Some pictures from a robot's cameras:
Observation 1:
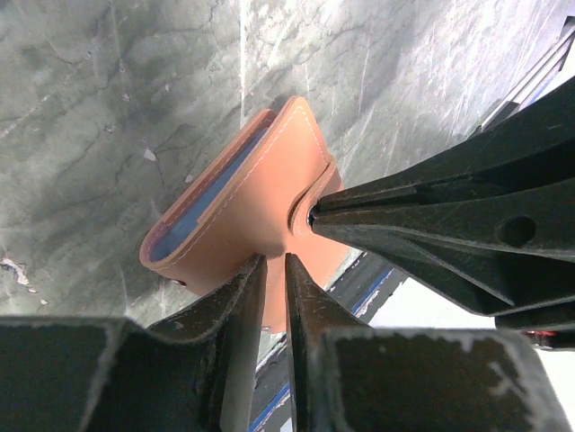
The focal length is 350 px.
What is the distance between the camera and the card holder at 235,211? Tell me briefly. Roughly 0.122m.
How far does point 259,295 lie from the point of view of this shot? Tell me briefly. 0.130m.
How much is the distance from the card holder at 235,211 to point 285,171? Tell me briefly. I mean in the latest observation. It comes to 0.025m.
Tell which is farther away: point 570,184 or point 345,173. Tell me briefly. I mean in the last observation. Point 345,173 is deeper.
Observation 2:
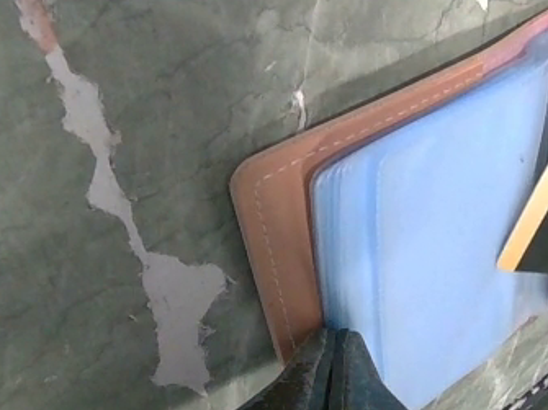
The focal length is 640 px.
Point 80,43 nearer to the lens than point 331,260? yes
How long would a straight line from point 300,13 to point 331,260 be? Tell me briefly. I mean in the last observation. It comes to 0.049m.
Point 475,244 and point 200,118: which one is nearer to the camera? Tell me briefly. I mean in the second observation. Point 200,118, it seems.
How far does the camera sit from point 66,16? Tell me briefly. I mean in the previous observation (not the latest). 0.079m from the camera.
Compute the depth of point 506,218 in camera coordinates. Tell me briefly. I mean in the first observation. About 0.093m from the camera.
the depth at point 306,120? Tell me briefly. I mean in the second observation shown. 0.123m.
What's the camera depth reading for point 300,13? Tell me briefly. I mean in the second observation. I'd estimate 0.112m.
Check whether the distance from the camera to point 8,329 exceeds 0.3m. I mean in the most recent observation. no
